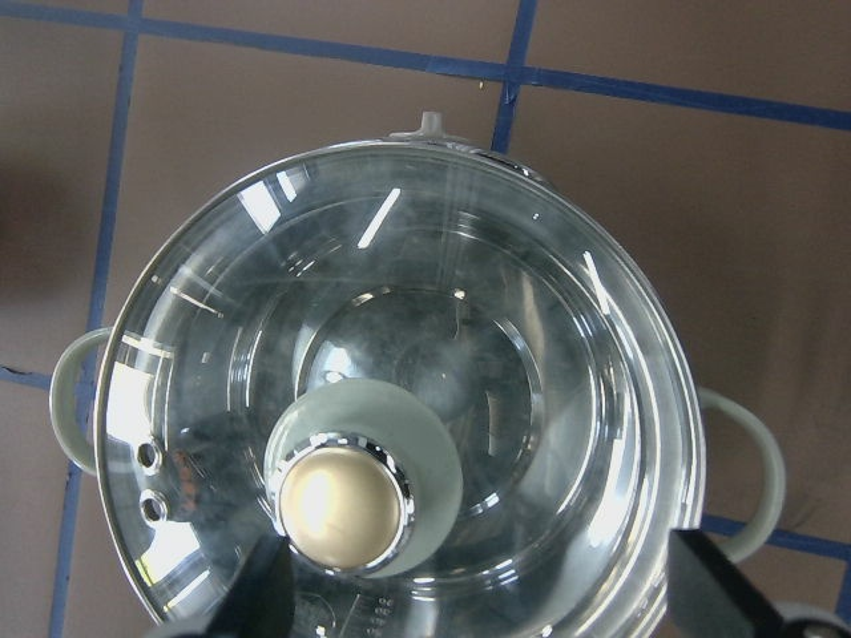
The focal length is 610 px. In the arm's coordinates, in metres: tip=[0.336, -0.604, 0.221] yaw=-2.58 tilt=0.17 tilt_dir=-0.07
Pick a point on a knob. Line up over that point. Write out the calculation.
Knob: at (339, 499)
Going straight down, the gripper lands at: (495, 430)
Error right in the image ≈ -0.041 m
Error up in the image ≈ 0.006 m (as if seen from straight overhead; perspective puts the point's pixel below the landing spot)
Image right, in the arm's axes = (cos(yaw), sin(yaw)) = (cos(-2.58), sin(-2.58)) = (-0.846, -0.533)
Image up, in the arm's axes = (-sin(yaw), cos(yaw)) = (0.533, -0.846)
Move = error right · image right + error up · image up = -0.041 · (-0.846, -0.533) + 0.006 · (0.533, -0.846) = (0.038, 0.017) m
Goal = tip + move = (0.336, -0.604) + (0.038, 0.017) = (0.374, -0.587) m
Length of the move = √(0.038² + 0.017²) = 0.042 m
Lined up before moving (within 0.02 m)? 0.042 ≥ 0.02, so no
